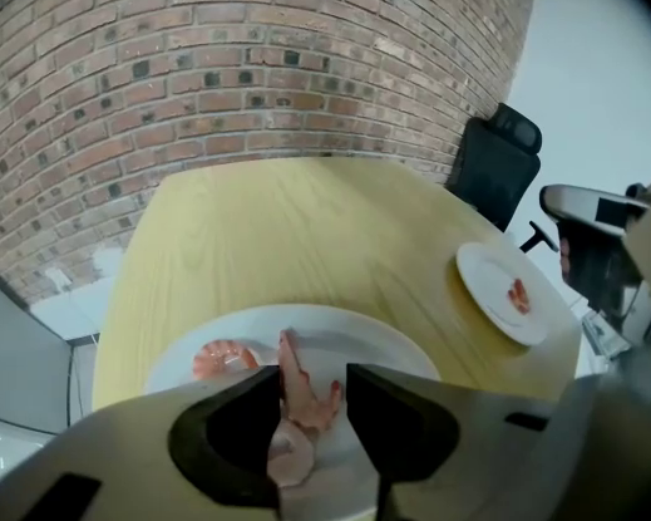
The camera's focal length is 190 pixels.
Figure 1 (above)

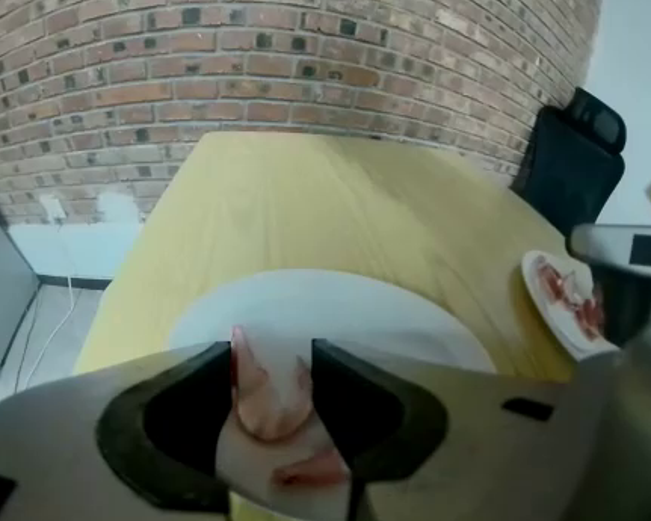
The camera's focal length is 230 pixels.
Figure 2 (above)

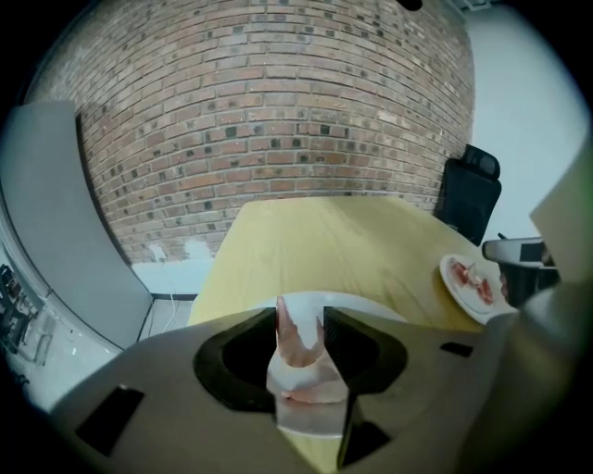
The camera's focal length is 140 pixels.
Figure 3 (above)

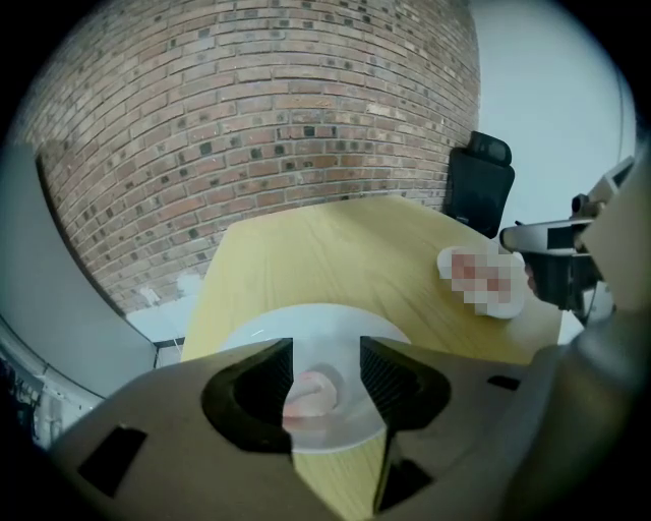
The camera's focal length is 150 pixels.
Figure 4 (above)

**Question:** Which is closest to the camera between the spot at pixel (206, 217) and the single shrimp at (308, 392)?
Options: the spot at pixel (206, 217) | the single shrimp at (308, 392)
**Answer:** the single shrimp at (308, 392)

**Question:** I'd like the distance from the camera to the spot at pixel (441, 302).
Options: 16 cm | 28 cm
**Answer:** 16 cm

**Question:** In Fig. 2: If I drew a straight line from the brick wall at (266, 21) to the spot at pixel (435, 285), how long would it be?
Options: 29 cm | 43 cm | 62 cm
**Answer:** 62 cm

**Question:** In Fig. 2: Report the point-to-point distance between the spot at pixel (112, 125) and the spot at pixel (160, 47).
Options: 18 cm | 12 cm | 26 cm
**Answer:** 26 cm

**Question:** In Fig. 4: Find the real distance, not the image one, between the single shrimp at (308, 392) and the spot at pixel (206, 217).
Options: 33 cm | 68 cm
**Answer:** 68 cm

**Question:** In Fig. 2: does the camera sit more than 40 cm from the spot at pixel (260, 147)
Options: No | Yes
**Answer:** No

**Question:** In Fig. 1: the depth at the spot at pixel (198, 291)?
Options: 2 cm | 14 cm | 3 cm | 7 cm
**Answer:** 14 cm

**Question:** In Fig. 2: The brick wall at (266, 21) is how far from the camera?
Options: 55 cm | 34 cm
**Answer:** 34 cm

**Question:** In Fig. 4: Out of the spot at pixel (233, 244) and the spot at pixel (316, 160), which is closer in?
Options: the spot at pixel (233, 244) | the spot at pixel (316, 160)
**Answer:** the spot at pixel (233, 244)

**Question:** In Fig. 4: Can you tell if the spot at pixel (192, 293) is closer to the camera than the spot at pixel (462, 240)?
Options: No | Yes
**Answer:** No

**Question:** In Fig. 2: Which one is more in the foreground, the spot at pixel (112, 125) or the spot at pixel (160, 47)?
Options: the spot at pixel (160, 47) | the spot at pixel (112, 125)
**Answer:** the spot at pixel (160, 47)

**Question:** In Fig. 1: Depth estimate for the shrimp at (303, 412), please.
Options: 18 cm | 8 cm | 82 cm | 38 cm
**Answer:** 8 cm

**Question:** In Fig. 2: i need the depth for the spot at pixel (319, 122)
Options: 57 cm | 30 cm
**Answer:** 57 cm

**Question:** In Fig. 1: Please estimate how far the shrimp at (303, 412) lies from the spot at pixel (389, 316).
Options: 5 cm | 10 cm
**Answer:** 10 cm

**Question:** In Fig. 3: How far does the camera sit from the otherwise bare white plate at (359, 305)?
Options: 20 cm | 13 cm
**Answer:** 13 cm

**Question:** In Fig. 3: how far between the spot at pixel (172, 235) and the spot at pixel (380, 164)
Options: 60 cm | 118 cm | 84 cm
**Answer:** 118 cm

